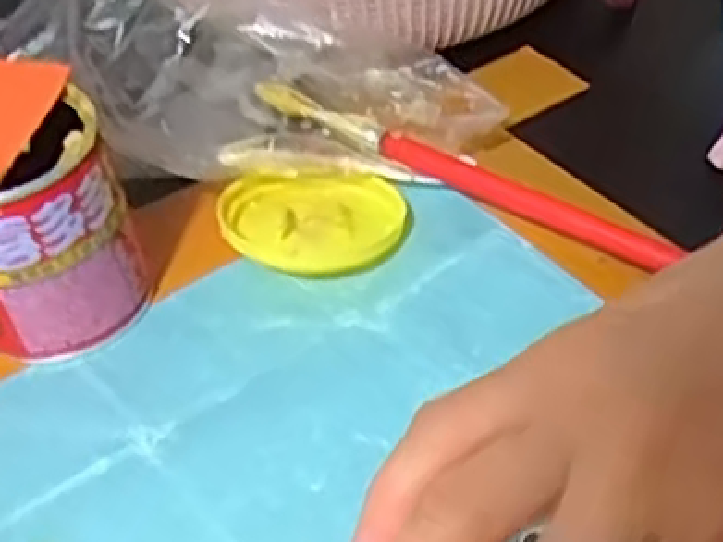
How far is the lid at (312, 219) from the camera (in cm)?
38.6
